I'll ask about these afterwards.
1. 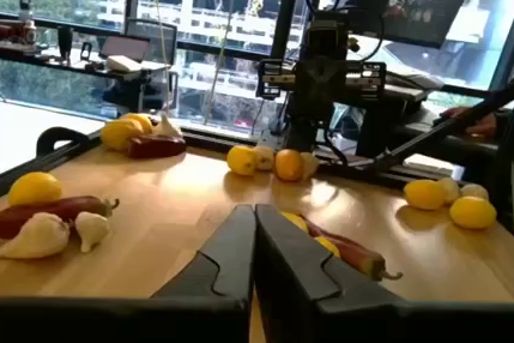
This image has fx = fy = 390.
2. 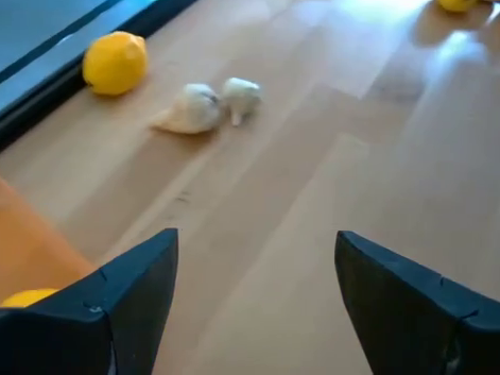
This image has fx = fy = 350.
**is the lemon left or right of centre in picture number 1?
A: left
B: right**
A

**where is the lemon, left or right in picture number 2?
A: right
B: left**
B

